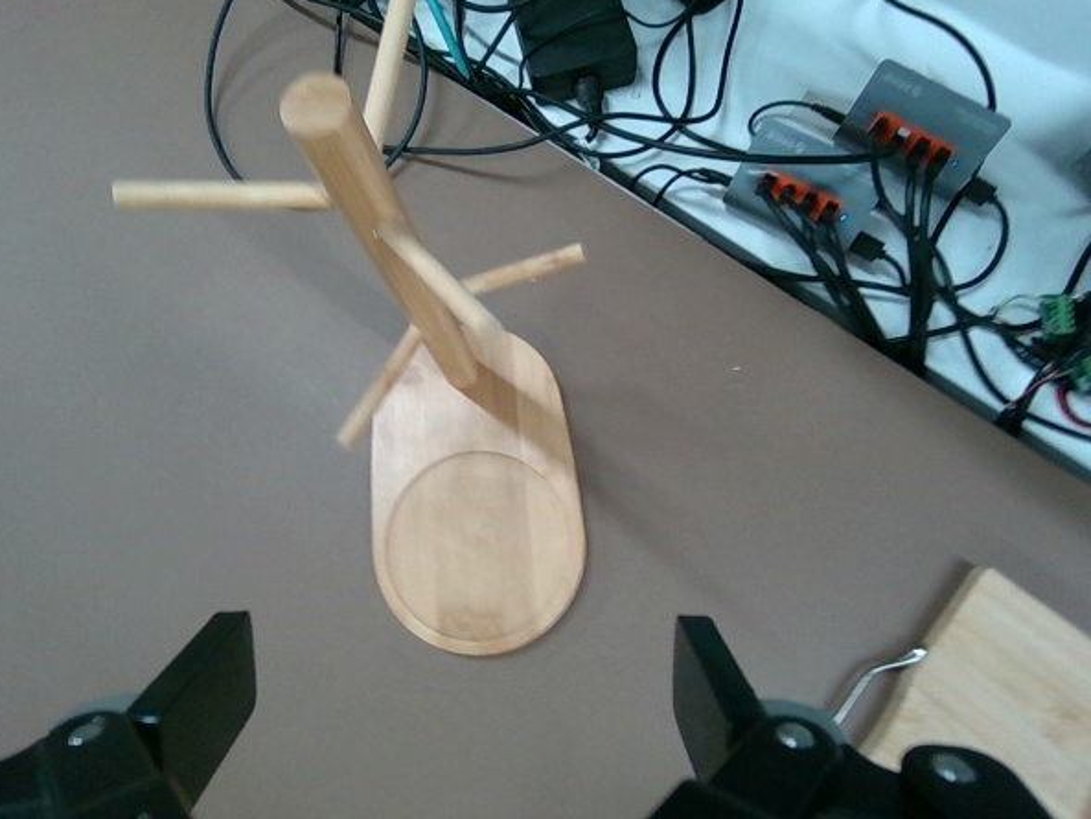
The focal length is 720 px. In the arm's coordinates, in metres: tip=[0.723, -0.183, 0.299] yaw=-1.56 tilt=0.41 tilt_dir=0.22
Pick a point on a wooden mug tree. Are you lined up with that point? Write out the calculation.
Wooden mug tree: pixel (475, 492)
Where the gripper would land: (537, 628)
Gap right in the picture: about -0.038 m
Gap up in the picture: about 0.085 m
Picture right, in the arm's axes = (cos(yaw), sin(yaw)) = (cos(-1.56), sin(-1.56)) = (0.011, -1.000)
Picture up, in the arm's axes = (-sin(yaw), cos(yaw)) = (1.000, 0.011)
Move = gap right * picture right + gap up * picture up = -0.038 * (0.011, -1.000) + 0.085 * (1.000, 0.011) = (0.085, 0.039) m
Target = tip + move = (0.723, -0.183) + (0.085, 0.039) = (0.808, -0.144) m
Distance to move = sqrt(0.085^2 + 0.039^2) = 0.094 m
Lined up (within 0.02 m)? 0.094 >= 0.02, so no
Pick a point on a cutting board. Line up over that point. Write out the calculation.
Cutting board: pixel (999, 689)
Where the gripper would land: (537, 628)
Gap right in the picture: about 0.260 m
Gap up in the picture: about -0.039 m
Picture right, in the arm's axes = (cos(yaw), sin(yaw)) = (cos(-1.56), sin(-1.56)) = (0.011, -1.000)
Picture up, in the arm's axes = (-sin(yaw), cos(yaw)) = (1.000, 0.011)
Move = gap right * picture right + gap up * picture up = 0.260 * (0.011, -1.000) + (-0.039) * (1.000, 0.011) = (-0.036, -0.260) m
Target = tip + move = (0.723, -0.183) + (-0.036, -0.260) = (0.687, -0.443) m
Distance to move = sqrt((-0.036)^2 + (-0.260)^2) = 0.262 m
Lined up already (within 0.02 m)? 0.262 >= 0.02, so no
